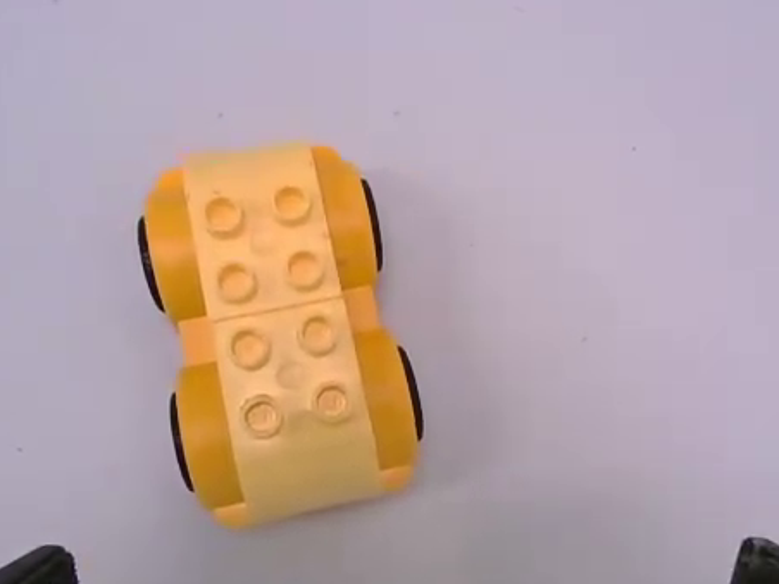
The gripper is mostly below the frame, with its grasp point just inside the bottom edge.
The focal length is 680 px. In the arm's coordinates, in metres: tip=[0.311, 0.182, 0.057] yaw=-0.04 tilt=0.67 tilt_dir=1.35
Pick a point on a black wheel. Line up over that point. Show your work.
Black wheel: pixel (409, 376)
Going straight down, the gripper lands at: (358, 531)
Offset right in the picture ≈ 0.011 m
Offset up in the picture ≈ 0.039 m
Picture right, in the arm's axes = (cos(yaw), sin(yaw)) = (cos(-0.04), sin(-0.04)) = (0.999, -0.040)
Picture up, in the arm's axes = (-sin(yaw), cos(yaw)) = (0.040, 0.999)
Move = offset right × picture right + offset up × picture up = 0.011 × (0.999, -0.040) + 0.039 × (0.040, 0.999) = (0.013, 0.039) m
New position = tip + move = (0.311, 0.182) + (0.013, 0.039) = (0.324, 0.221) m
Length of the move = √(0.013² + 0.039²) = 0.041 m
Lined up to begin with (within 0.02 m)? 0.041 ≥ 0.02, so no
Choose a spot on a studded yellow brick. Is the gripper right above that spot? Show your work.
Studded yellow brick: pixel (295, 403)
Going straight down, the gripper lands at: (358, 531)
Offset right in the picture ≈ -0.016 m
Offset up in the picture ≈ 0.031 m
Picture right, in the arm's axes = (cos(yaw), sin(yaw)) = (cos(-0.04), sin(-0.04)) = (0.999, -0.040)
Picture up, in the arm's axes = (-sin(yaw), cos(yaw)) = (0.040, 0.999)
Move = offset right × picture right + offset up × picture up = -0.016 × (0.999, -0.040) + 0.031 × (0.040, 0.999) = (-0.015, 0.032) m
New position = tip + move = (0.311, 0.182) + (-0.015, 0.032) = (0.296, 0.214) m
Length of the move = √((-0.015)² + 0.032²) = 0.035 m
Lined up (within 0.02 m)? 0.035 ≥ 0.02, so no
